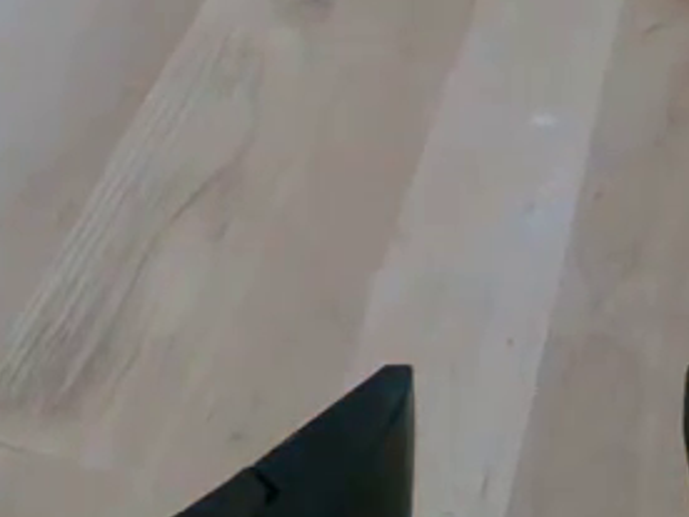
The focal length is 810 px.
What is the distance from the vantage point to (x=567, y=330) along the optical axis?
194 mm

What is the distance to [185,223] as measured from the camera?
0.784 feet

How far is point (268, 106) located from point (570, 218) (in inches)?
3.99

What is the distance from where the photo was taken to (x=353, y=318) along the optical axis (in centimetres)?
21.0

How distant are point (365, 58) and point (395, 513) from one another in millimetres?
190

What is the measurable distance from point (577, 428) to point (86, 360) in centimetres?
12.7

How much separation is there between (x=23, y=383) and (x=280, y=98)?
108 mm

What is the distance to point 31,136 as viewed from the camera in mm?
271

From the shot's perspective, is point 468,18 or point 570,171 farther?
point 468,18

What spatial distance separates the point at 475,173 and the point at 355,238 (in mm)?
38

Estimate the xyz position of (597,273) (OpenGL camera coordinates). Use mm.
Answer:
(65, -4, -200)

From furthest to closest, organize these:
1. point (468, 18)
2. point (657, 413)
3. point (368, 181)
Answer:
1. point (468, 18)
2. point (368, 181)
3. point (657, 413)

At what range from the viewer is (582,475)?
0.576ft

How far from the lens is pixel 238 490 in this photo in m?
0.07

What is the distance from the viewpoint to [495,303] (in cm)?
20.2

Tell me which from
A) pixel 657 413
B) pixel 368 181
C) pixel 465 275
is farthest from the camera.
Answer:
pixel 368 181

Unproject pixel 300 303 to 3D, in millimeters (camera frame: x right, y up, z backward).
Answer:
(-11, -12, -216)

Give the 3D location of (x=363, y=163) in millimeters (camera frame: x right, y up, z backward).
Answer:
(6, 27, -235)

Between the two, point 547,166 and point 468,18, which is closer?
point 547,166

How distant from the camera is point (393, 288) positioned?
0.696 feet

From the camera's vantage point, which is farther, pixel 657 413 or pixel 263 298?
pixel 263 298

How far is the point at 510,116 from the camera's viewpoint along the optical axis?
232 mm

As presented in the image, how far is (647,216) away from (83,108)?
180mm
